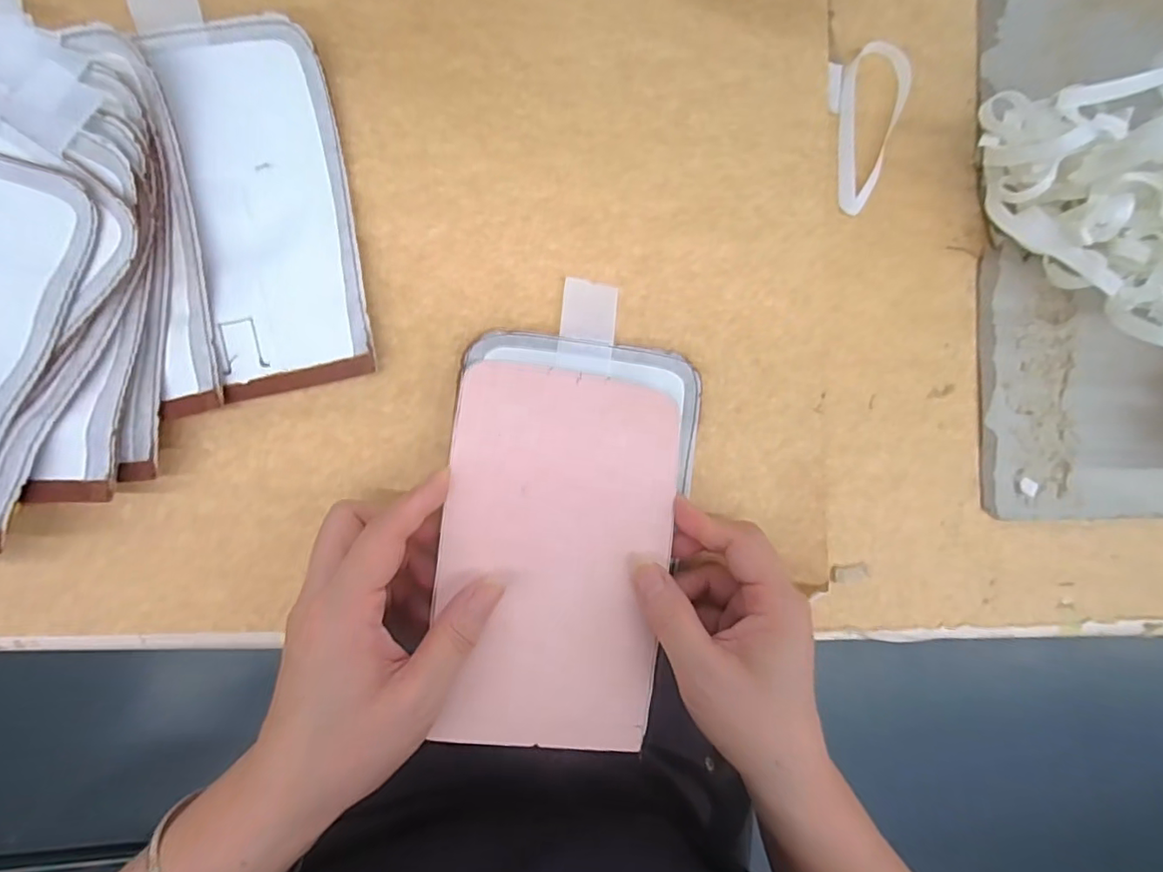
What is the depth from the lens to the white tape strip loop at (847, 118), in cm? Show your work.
Opposite edges: (864, 45), (864, 205)
Real span parallel to the image plane ~ 9.8 cm
Apparent span = 205 - 45 = 160 px
Focal length ~ 570 px
Distance from the camera = focal length * real span / apparent span = 570 * 9.8 / 160 = 34.9 cm
